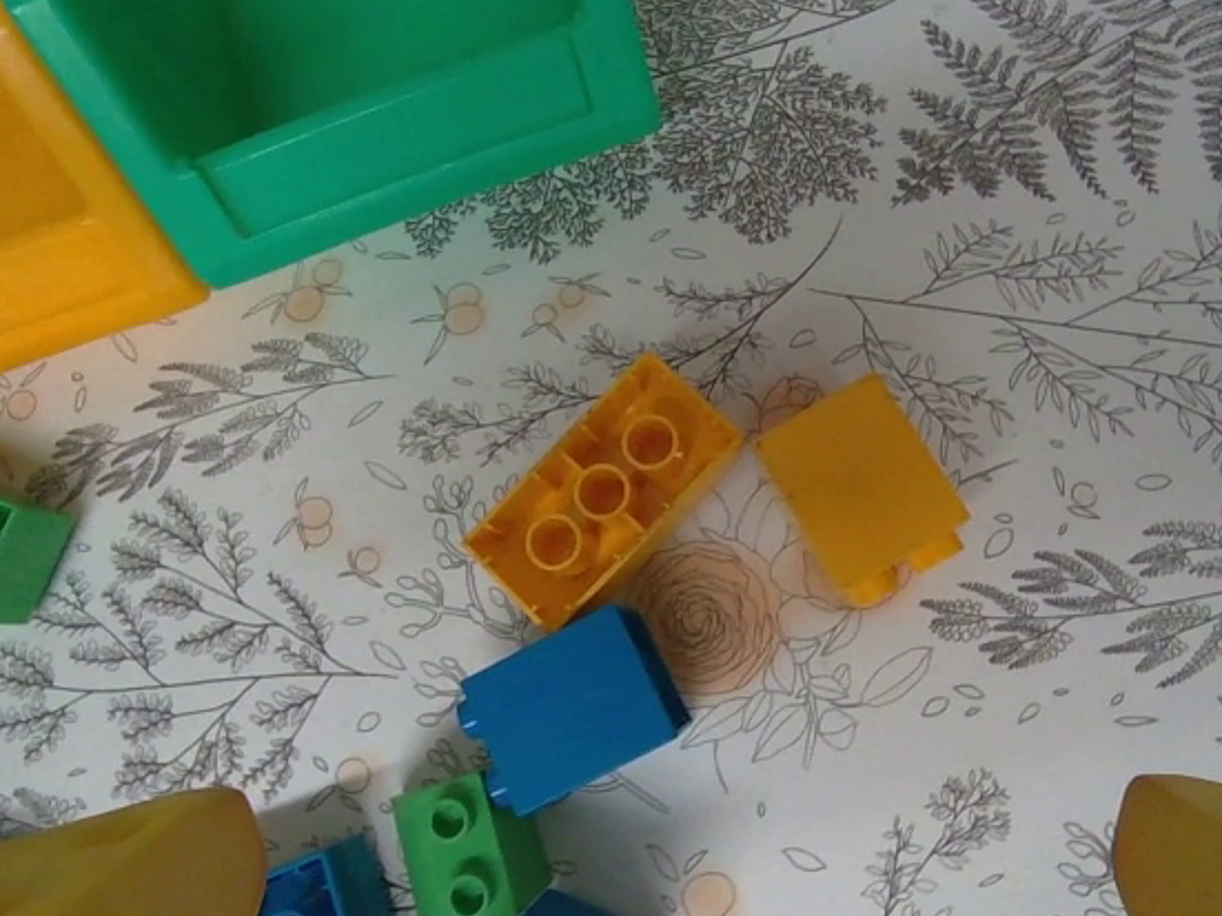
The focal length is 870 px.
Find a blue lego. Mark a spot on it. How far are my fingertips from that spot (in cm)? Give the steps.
Where the fingertips would meet: at (689, 828), depth ≈ 9.3 cm
Blue lego: at (586, 699), depth ≈ 18.4 cm
Forward = object depth - fingertip depth = 18.4 - 9.3 = 9.1 cm
Right of the fingertips ≈ -2.1 cm
Down from the fingertips ≈ 0.7 cm
Distance = √(forward² + right² + down²) = √(9.1² + (-2.1)² + 0.7²) = 9.4 cm
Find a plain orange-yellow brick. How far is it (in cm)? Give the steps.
Position in the image: (861, 482)
Edges: (803, 529), (927, 451)
Size in pixels = √((927 - 803)² + (529 - 451)²) = 146 px
True size ≈ 3.1 cm
Distance = focal length · true size / size in pixels = 870 · 3.1 / 146 = 18.5 cm
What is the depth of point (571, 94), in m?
0.202
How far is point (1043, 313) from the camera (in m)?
0.218
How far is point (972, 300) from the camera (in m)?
0.221
